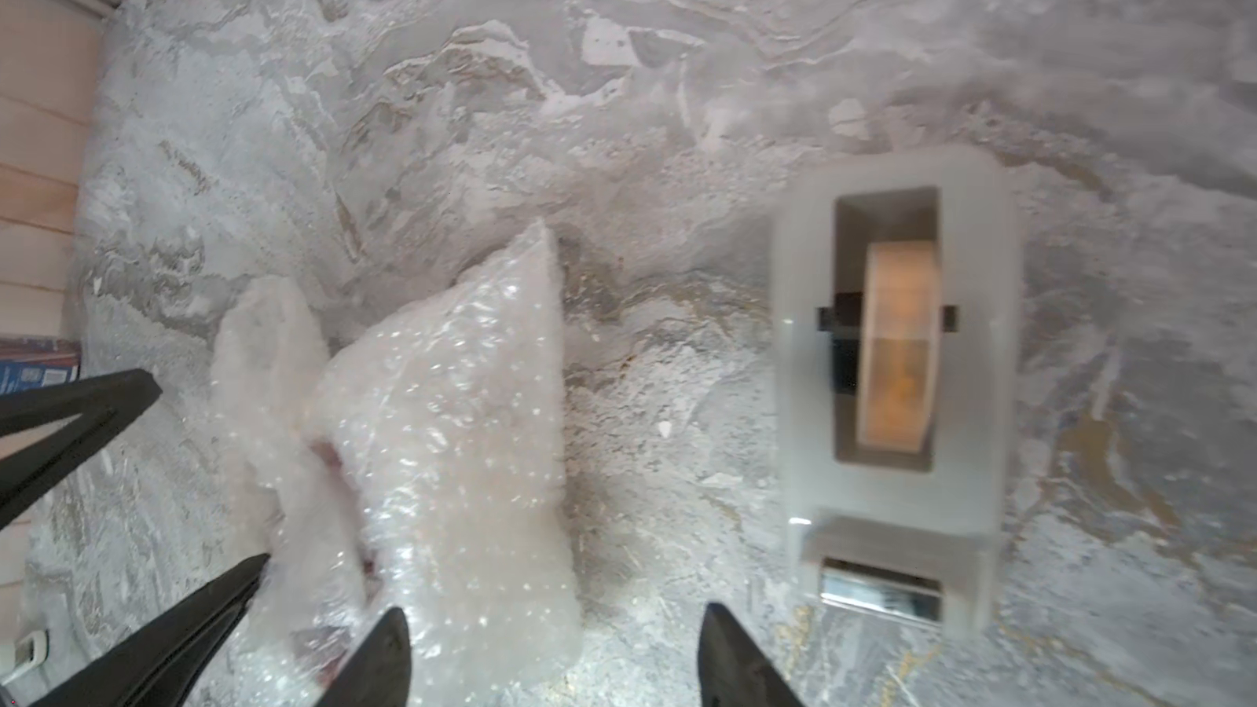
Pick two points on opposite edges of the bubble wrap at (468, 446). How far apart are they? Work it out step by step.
Real span ≈ 12.9 cm
Edges: (418, 303), (549, 676)
Apparent span = sqrt((549 - 418)^2 + (676 - 303)^2) = 395 px
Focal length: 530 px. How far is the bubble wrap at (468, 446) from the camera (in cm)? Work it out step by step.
Distance = focal length * real span / apparent span = 530 * 12.9 / 395 = 17.3 cm
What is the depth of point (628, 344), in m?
0.223
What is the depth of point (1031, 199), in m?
0.158
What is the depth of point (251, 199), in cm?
40.3
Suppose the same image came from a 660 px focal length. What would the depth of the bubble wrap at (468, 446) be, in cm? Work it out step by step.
Distance = focal length * real span / apparent span = 660 * 12.9 / 395 = 21.6 cm
